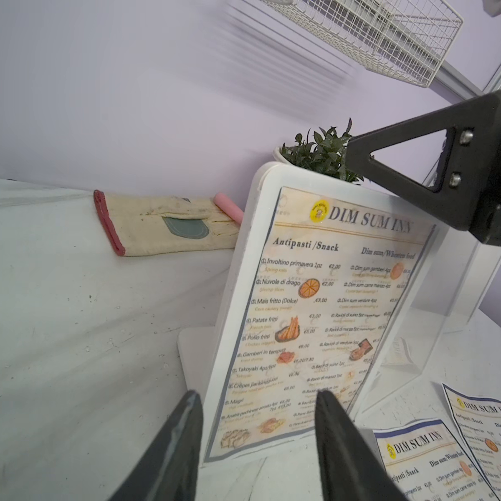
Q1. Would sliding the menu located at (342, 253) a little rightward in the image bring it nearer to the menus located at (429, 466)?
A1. yes

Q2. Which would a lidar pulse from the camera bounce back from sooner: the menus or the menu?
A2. the menu

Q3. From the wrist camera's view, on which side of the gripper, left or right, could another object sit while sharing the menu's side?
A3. right

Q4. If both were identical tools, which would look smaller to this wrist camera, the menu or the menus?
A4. the menus

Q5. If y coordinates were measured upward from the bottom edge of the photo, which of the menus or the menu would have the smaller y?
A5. the menus

